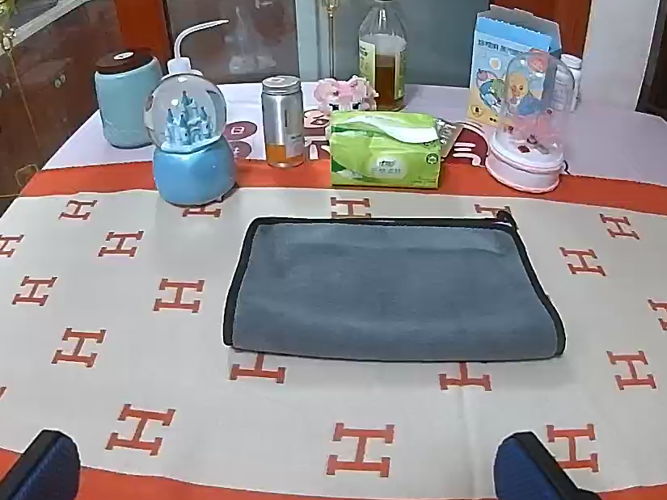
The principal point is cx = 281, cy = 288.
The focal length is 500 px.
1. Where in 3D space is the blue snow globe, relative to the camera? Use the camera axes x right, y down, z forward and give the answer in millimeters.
(-100, -166, 548)
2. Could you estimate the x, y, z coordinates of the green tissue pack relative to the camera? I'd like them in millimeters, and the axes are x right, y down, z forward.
(123, -169, 557)
